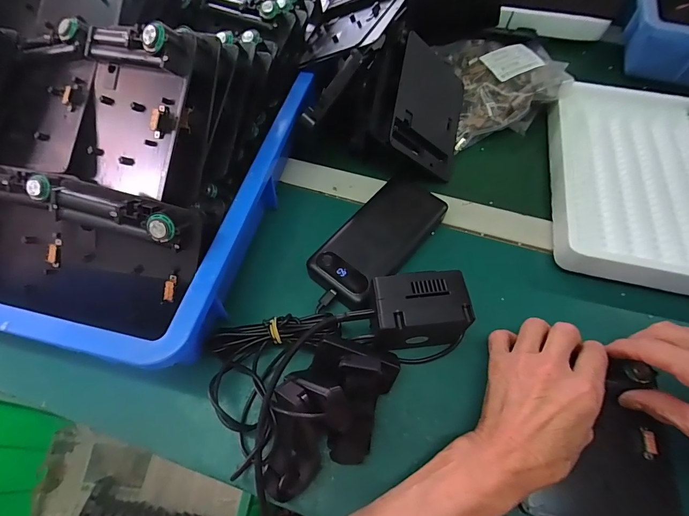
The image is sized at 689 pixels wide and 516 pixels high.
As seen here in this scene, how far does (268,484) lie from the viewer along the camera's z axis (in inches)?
10.59

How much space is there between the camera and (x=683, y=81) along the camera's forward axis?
20.19 inches

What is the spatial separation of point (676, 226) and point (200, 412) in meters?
0.511

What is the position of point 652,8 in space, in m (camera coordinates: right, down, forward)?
(0.416, -0.337, 0.491)

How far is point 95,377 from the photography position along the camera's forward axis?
32.3 cm

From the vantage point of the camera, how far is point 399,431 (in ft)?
1.003

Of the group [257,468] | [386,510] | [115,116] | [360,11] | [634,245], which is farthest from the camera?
[360,11]

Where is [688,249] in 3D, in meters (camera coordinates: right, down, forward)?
(0.349, -0.009, 0.370)

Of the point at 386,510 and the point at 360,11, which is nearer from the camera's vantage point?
the point at 386,510

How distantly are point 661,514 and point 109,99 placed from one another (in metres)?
0.534

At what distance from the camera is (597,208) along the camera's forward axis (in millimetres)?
400

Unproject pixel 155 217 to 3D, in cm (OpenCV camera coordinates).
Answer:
(-13.4, -2.9, 25.9)

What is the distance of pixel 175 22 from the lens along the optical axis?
0.397 m

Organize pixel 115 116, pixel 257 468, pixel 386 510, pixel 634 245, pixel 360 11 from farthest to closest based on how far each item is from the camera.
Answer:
1. pixel 360 11
2. pixel 634 245
3. pixel 115 116
4. pixel 257 468
5. pixel 386 510

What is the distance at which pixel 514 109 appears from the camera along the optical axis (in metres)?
0.453

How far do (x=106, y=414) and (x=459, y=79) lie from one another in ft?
1.755

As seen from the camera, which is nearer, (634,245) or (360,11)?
(634,245)

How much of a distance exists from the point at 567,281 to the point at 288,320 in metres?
0.282

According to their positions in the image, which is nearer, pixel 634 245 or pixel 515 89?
pixel 634 245

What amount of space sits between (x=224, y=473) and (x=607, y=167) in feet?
1.707

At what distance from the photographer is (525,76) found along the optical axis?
457mm

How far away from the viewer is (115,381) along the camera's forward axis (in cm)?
32.2

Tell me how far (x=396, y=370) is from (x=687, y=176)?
0.418 metres
